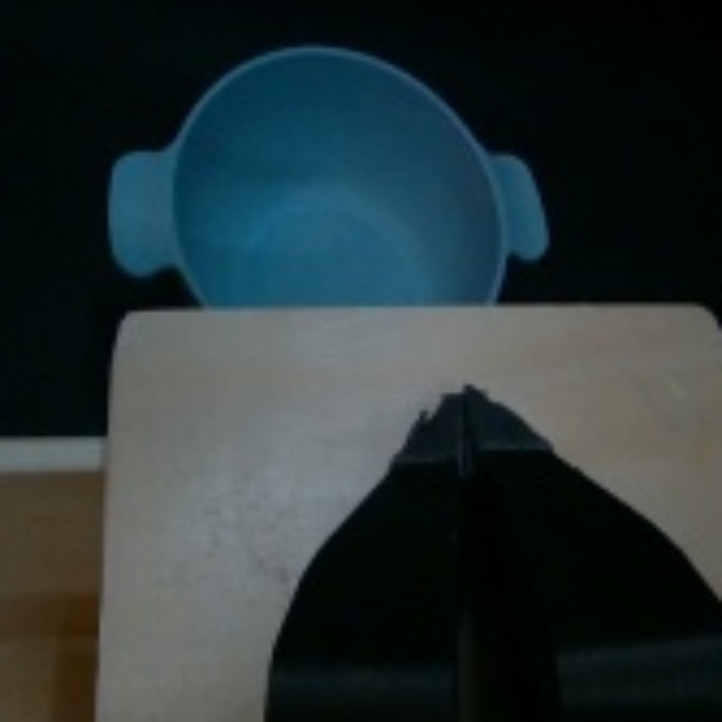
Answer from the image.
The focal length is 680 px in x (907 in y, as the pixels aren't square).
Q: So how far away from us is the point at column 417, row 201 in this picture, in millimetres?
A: Looks like 360 mm.
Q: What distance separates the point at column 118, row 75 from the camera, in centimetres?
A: Maybe 39.6 cm.
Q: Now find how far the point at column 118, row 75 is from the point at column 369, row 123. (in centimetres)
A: About 14.8 cm, straight-line.
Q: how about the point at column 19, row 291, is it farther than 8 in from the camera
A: yes
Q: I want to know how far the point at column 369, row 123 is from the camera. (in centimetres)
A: Somewhere near 35.4 cm.
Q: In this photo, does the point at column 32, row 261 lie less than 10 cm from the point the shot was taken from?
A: no
